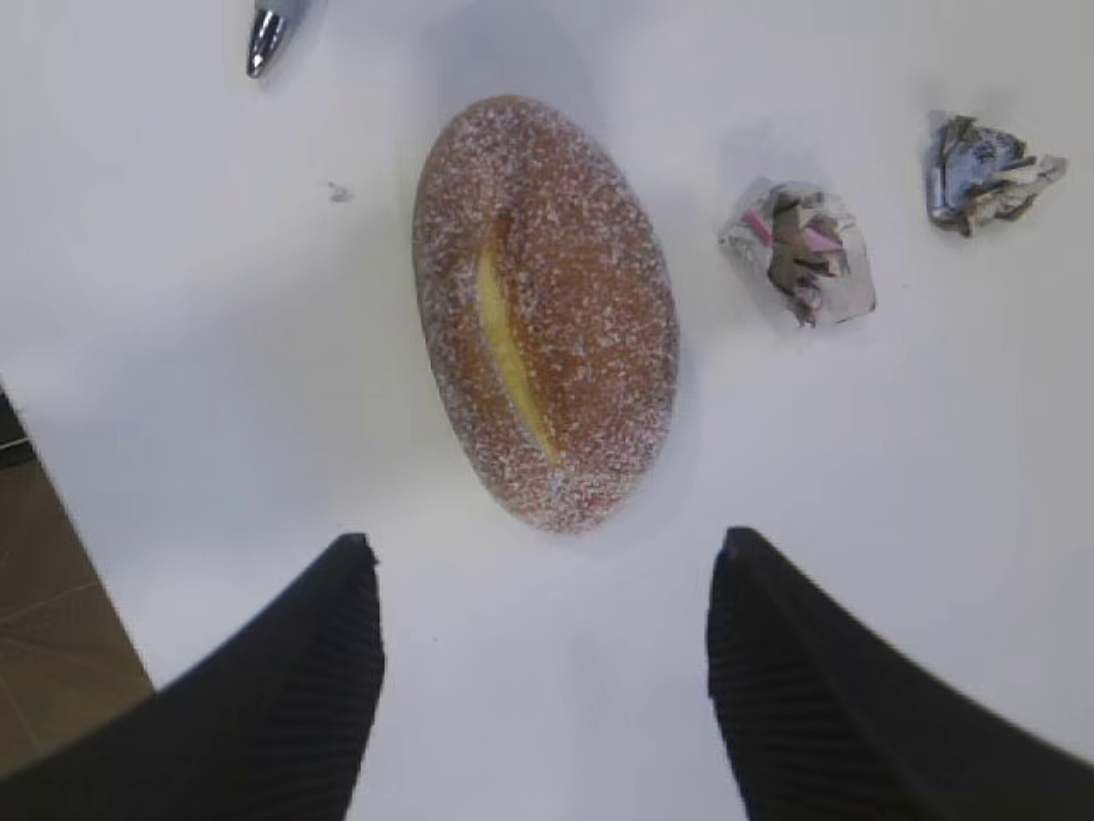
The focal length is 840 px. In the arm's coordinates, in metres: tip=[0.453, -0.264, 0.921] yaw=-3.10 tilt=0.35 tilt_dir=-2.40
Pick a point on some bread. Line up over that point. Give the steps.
Bread: pixel (544, 298)
Spot straight below the gripper: (433, 405)
Gap right in the image ≈ 0.022 m
Gap up in the image ≈ 0.029 m
Image right, in the arm's axes = (cos(yaw), sin(yaw)) = (cos(-3.10), sin(-3.10)) = (-0.999, -0.042)
Image up, in the arm's axes = (-sin(yaw), cos(yaw)) = (0.042, -0.999)
Move = gap right * image right + gap up * image up = 0.022 * (-0.999, -0.042) + 0.029 * (0.042, -0.999) = (-0.021, -0.030) m
New position = tip + move = (0.453, -0.264) + (-0.021, -0.030) = (0.432, -0.294) m
Length of the move = sqrt((-0.021)^2 + (-0.030)^2) = 0.037 m
Lined up before moving (within 0.02 m)? 0.037 >= 0.02, so no
